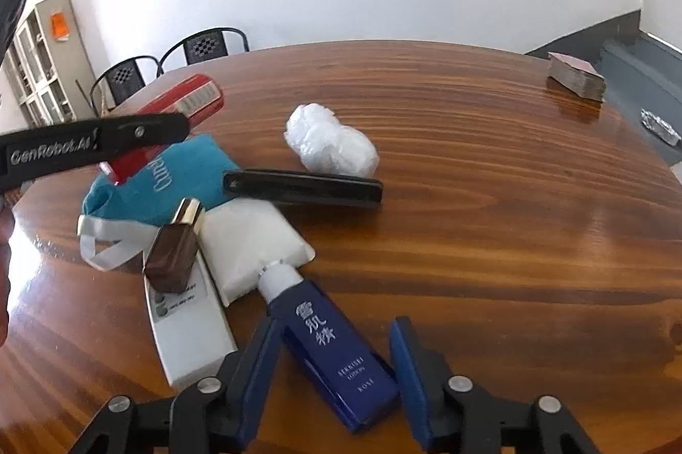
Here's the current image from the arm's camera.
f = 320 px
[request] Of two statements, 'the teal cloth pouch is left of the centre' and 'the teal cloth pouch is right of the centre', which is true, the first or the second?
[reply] The first
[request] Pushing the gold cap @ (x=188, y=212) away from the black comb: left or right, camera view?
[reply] Left
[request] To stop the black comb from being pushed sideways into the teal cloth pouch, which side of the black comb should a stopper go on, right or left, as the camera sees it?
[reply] Left
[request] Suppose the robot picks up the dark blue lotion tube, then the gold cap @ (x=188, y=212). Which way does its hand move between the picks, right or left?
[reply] Left
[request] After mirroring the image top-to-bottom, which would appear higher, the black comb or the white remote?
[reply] The white remote
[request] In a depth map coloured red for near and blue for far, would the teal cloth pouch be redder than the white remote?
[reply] No
